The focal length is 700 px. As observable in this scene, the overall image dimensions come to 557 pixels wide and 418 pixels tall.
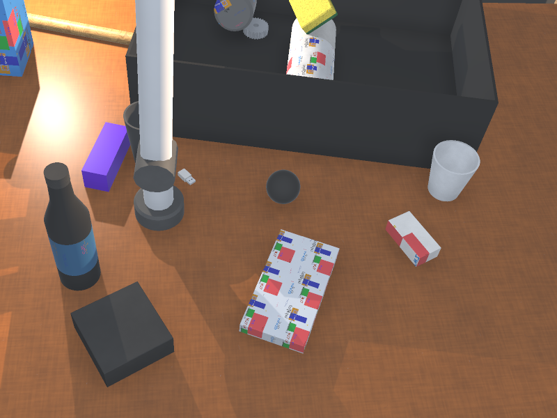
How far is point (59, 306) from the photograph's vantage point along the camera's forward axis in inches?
40.18

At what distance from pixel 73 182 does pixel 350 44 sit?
2.099ft

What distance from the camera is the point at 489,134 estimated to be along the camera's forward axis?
1.327 metres

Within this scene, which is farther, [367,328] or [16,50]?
[16,50]

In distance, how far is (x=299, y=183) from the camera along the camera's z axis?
3.796ft

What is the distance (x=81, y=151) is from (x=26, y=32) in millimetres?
291

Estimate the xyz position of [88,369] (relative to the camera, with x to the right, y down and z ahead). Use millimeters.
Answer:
(-260, 220, 964)

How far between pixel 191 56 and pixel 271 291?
1.874 feet

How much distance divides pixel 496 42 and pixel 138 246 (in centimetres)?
90.1

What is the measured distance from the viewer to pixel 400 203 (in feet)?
3.939

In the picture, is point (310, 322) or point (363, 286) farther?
point (363, 286)

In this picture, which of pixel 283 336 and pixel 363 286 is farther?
pixel 363 286

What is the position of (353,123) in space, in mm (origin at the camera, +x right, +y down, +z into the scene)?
(126, -144, 1190)

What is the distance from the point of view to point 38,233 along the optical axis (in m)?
1.097

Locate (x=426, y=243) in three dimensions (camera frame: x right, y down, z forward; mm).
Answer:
(235, 55, 1119)

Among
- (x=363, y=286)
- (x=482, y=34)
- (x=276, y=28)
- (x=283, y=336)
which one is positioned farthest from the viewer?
(x=276, y=28)

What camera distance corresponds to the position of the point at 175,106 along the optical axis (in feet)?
3.920

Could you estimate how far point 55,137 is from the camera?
1227 millimetres

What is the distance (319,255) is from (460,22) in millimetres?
639

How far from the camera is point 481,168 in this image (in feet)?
4.164

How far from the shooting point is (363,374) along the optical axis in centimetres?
99.5

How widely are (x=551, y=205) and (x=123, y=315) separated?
0.750m

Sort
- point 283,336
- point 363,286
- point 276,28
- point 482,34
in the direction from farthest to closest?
point 276,28, point 482,34, point 363,286, point 283,336
